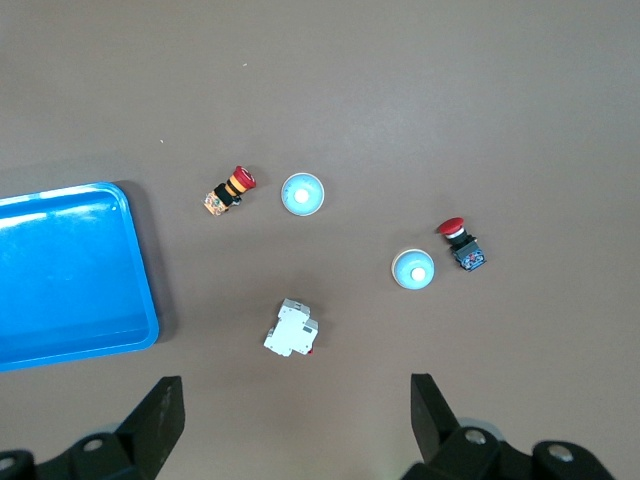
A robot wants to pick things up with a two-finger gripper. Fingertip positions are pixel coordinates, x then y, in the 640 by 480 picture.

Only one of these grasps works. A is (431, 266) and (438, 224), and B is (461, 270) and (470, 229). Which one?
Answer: B

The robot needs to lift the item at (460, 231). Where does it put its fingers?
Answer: [[443, 252], [477, 232]]

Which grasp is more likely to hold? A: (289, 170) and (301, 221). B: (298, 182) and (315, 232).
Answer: A

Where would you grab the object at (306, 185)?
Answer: [[283, 175], [322, 213]]

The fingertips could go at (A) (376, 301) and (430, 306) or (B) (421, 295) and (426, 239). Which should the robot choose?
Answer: B

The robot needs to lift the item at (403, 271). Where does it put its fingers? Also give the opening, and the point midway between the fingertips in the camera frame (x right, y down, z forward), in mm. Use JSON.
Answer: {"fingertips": [[391, 284], [431, 249]], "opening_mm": 80, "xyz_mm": [137, 40, 596]}

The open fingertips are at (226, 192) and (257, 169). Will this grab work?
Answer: No

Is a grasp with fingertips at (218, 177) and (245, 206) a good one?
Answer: Yes

